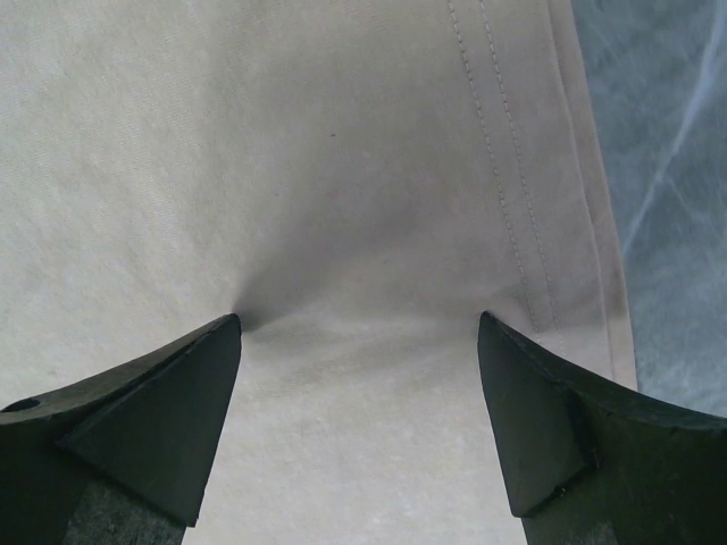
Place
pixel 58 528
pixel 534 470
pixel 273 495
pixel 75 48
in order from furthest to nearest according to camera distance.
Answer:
pixel 273 495 > pixel 75 48 > pixel 534 470 > pixel 58 528

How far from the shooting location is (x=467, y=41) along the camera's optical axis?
0.364ft

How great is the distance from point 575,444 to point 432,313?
7.6cm

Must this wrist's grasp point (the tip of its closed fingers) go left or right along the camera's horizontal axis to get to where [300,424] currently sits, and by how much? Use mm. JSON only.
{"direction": "left", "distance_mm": 23}

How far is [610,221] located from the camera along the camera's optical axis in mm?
131

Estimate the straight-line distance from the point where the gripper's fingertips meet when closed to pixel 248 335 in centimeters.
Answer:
3.9

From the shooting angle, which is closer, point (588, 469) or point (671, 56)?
point (588, 469)

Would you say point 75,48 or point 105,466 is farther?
point 75,48

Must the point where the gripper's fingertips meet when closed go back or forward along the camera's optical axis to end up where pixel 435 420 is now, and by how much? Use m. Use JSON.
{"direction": "forward", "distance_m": 0.023}

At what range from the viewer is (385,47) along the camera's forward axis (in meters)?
0.113

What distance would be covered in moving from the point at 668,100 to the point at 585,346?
0.081 meters

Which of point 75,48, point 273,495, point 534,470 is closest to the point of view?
point 534,470

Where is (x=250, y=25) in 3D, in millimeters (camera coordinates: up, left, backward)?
(62, 31, -112)

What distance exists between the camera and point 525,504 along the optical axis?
10.1 cm

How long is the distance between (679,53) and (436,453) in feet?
0.508

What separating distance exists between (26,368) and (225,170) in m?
0.122

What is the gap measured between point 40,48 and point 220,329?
0.089 meters

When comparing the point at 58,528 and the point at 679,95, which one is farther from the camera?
the point at 679,95

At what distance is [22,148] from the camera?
0.131 metres

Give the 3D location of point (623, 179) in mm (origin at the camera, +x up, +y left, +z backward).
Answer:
(26, -71, -125)

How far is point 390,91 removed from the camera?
0.118 meters

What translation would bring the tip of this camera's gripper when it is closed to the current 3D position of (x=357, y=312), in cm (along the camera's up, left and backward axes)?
(0.4, 0.0, 0.1)

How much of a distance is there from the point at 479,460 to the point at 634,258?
100 mm

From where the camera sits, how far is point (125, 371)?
9.4cm

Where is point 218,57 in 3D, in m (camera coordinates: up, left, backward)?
(0.056, 0.040, -0.116)

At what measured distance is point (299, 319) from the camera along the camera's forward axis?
0.151 m

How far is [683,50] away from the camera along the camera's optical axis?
4.31 inches
